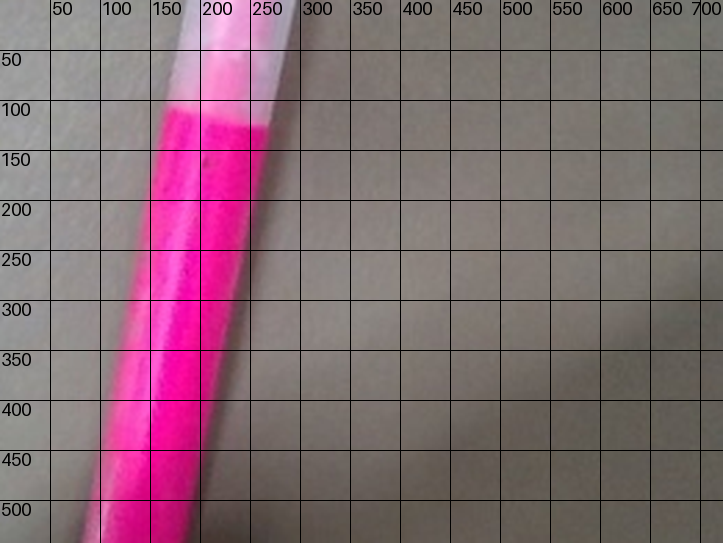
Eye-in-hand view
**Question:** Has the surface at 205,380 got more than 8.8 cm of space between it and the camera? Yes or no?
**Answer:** Yes

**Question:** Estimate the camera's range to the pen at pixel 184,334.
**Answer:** 15.6 cm

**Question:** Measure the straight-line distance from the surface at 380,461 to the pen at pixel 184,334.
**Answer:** 3.8 cm

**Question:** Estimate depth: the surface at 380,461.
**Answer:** 17.0 cm

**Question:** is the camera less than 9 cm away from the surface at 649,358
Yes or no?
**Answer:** No

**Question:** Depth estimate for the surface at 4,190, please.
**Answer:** 16.5 cm

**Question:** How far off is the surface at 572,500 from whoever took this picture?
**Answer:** 17.0 cm

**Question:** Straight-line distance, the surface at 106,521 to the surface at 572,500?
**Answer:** 7.3 cm

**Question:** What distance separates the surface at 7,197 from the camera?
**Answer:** 16.5 cm

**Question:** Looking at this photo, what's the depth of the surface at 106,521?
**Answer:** 16.3 cm

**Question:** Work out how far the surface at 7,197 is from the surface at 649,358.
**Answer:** 10.2 cm

